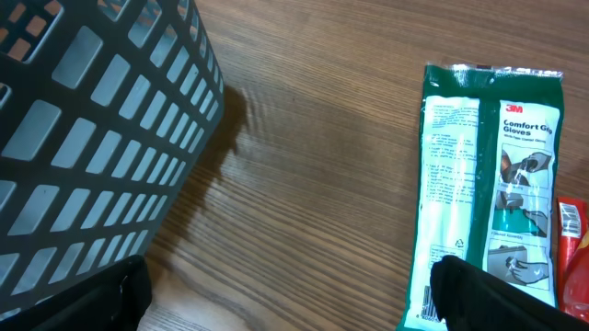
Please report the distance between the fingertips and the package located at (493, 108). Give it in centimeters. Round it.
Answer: 31 cm
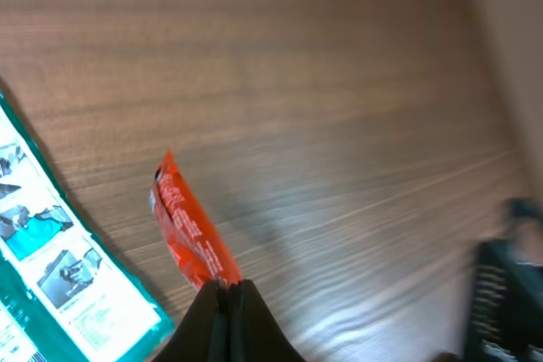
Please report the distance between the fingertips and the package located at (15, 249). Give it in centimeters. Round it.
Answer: 23 cm
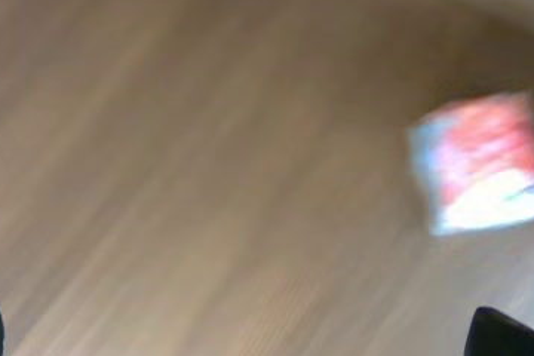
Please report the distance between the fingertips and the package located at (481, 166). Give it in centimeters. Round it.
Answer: 24 cm
